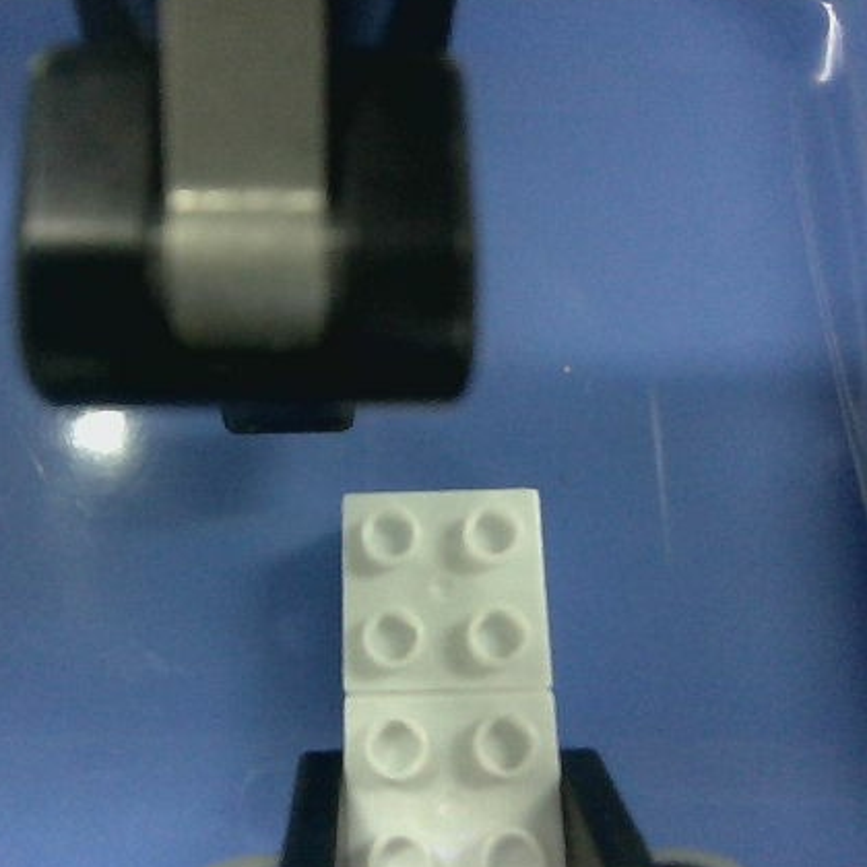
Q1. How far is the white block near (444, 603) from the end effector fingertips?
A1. 3.8 centimetres

